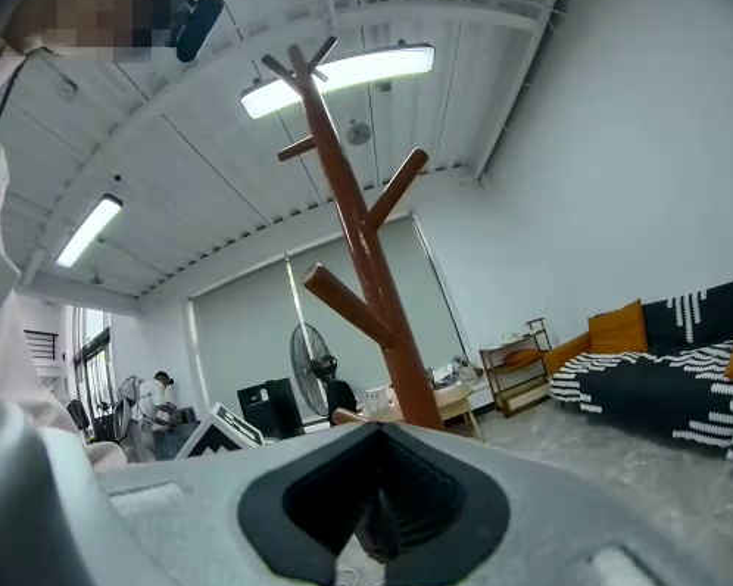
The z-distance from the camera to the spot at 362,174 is 2.38 meters.
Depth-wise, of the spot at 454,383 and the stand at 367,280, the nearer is the stand at 367,280.
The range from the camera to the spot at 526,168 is 1.77 meters.
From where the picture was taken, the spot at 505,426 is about 1.51 meters away.
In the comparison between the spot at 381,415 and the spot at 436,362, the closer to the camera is the spot at 381,415.
